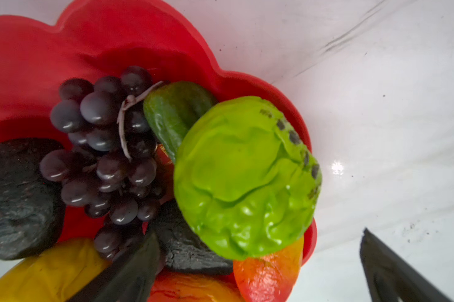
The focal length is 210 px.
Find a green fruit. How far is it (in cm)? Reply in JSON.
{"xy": [249, 177], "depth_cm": 7.7}
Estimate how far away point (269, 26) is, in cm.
14.1
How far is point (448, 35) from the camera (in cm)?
13.5
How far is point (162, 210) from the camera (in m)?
0.177
